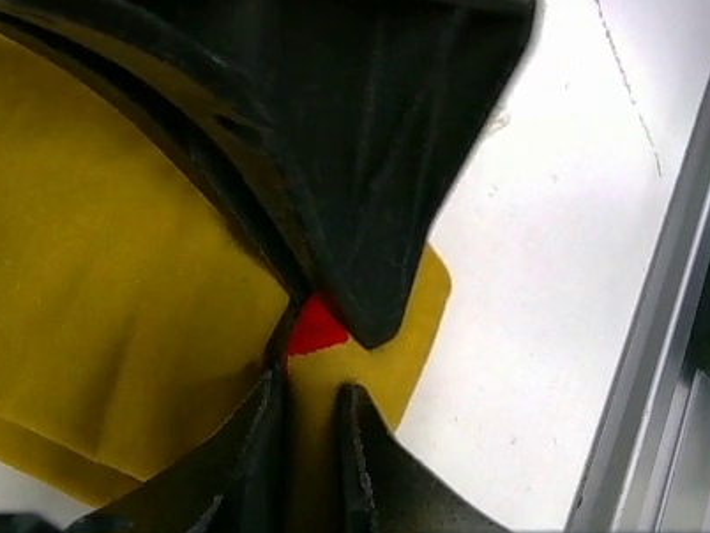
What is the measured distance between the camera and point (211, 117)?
10.0cm

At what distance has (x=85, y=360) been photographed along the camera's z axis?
0.141 meters

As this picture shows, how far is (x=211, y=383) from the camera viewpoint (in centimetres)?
14.8

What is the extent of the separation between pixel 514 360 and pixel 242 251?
0.097 m

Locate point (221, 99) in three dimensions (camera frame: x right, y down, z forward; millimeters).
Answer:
(-17, -21, 90)

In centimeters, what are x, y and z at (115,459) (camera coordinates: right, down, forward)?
(-4.9, 3.9, 13.7)

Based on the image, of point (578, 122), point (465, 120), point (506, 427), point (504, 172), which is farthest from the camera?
point (578, 122)

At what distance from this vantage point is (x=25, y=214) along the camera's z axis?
0.479 feet

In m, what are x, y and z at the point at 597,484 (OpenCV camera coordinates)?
(0.078, 0.070, 0.217)

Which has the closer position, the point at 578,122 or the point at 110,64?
the point at 110,64

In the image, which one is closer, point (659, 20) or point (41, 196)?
point (41, 196)

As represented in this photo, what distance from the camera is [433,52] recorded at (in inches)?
4.76

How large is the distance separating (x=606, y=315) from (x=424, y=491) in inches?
6.85

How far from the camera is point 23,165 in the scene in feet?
0.489

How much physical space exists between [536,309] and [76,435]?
14.5 centimetres

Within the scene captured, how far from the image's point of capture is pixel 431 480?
0.090 metres

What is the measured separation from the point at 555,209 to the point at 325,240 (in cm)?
13.9

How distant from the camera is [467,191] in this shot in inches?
8.72

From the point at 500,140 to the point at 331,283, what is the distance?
123mm

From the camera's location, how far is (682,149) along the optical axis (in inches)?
11.48

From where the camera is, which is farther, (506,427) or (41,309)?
(506,427)

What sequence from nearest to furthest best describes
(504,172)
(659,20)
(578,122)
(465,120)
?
(465,120)
(504,172)
(578,122)
(659,20)

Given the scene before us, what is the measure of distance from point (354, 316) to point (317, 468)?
32 millimetres
